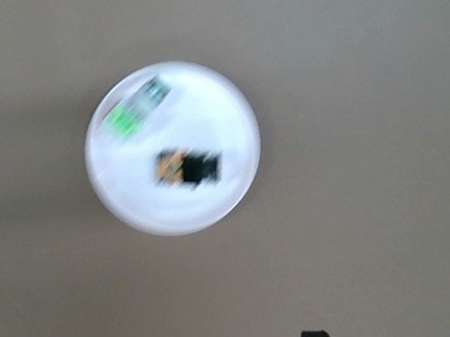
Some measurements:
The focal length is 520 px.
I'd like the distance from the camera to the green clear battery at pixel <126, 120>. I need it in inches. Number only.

21.5

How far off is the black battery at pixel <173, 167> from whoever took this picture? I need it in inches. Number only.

22.6

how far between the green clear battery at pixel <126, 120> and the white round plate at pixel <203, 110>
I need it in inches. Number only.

3.3

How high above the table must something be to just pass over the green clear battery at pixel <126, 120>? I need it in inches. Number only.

1.1

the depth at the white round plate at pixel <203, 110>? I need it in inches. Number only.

22.3

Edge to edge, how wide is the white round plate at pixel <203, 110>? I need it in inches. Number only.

7.8

